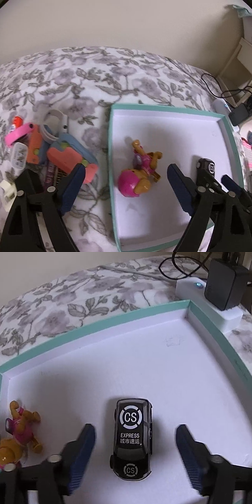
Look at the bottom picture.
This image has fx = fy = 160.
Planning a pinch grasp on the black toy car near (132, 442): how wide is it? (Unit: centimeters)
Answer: 3.0 cm
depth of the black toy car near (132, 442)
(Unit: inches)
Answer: 4.6 in
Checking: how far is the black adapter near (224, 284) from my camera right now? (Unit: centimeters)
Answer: 14.9 cm
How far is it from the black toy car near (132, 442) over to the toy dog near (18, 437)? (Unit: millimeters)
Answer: 116 mm
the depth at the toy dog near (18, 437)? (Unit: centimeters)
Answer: 12.8 cm
